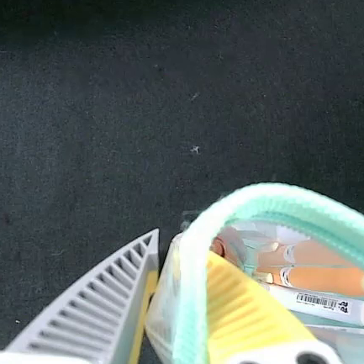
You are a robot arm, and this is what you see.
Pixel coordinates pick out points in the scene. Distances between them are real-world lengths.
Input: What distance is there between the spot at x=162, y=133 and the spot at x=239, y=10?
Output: Straight line: 6.5 centimetres.
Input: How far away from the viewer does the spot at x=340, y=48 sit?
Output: Close to 17.5 centimetres.
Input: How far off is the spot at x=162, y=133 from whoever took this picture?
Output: The spot at x=162, y=133 sits about 17.9 centimetres away.
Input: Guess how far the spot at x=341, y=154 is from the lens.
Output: 18.1 centimetres from the camera.
